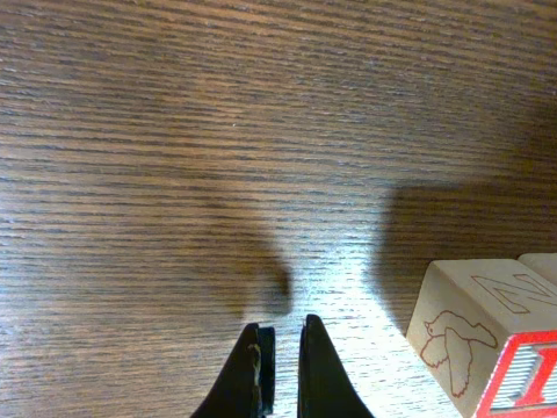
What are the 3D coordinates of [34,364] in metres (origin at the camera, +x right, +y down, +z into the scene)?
(-0.062, 0.039, 0.093)

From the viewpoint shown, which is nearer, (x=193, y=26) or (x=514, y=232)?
(x=193, y=26)

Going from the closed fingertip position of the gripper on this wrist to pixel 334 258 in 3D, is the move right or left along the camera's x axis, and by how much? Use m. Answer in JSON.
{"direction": "right", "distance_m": 0.017}

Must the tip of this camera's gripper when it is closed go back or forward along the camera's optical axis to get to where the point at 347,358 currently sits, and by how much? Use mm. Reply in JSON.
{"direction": "forward", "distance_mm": 21}

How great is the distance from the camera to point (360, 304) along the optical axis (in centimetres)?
10.8

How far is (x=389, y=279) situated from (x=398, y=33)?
0.064 m

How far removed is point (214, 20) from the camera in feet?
0.238

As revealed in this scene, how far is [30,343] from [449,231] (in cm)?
11.3

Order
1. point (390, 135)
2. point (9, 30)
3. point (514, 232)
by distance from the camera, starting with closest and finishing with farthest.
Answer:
point (9, 30), point (390, 135), point (514, 232)

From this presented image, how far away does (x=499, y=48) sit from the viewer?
0.087 m

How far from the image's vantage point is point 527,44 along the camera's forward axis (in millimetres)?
88

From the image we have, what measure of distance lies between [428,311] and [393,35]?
73mm

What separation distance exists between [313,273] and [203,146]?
1.74 inches

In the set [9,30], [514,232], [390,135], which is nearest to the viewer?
[9,30]

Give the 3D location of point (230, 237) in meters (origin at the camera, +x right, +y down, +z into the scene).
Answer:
(-0.012, 0.007, 0.091)

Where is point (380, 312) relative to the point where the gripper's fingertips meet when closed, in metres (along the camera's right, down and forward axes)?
(0.032, -0.003, 0.016)

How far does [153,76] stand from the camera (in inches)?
2.92

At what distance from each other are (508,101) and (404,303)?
61 millimetres

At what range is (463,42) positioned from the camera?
0.279ft

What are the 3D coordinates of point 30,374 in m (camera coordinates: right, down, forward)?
(-0.063, 0.042, 0.094)

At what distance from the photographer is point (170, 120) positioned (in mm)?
78

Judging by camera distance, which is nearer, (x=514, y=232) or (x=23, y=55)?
(x=23, y=55)

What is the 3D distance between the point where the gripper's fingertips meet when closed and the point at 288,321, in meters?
0.011

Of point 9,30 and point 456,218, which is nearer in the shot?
point 9,30

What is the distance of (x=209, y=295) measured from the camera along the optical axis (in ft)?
0.316

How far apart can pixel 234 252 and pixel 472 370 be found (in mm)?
64

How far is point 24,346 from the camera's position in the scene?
9.1cm
